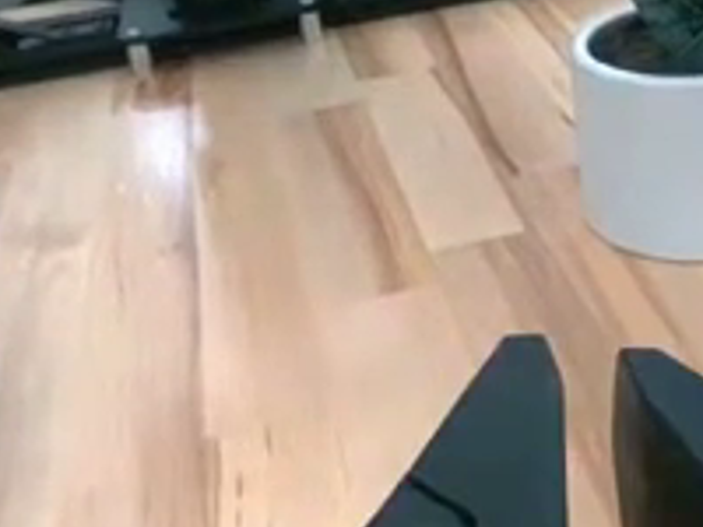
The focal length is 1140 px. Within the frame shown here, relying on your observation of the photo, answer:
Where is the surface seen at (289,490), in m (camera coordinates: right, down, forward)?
(-0.018, 0.069, 0.357)

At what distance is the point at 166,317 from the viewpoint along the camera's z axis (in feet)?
1.497

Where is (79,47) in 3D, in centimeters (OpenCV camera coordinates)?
(-17.0, -13.8, 73.4)

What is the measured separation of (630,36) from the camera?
1.493 ft

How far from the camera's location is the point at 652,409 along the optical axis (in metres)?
0.091

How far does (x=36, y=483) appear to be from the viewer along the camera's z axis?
383 mm

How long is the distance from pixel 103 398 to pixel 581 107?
8.19 inches

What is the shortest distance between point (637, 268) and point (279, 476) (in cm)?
16.3

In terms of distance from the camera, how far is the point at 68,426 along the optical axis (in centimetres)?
40.6

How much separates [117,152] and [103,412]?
0.234 metres

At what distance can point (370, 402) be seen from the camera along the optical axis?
389 millimetres

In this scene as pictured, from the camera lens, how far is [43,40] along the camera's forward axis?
2.420 feet

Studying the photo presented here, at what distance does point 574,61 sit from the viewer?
1.419 ft

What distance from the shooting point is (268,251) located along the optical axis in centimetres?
49.2

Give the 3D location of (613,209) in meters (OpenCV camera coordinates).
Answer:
(0.104, -0.022, 0.440)

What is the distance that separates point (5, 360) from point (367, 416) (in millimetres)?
154
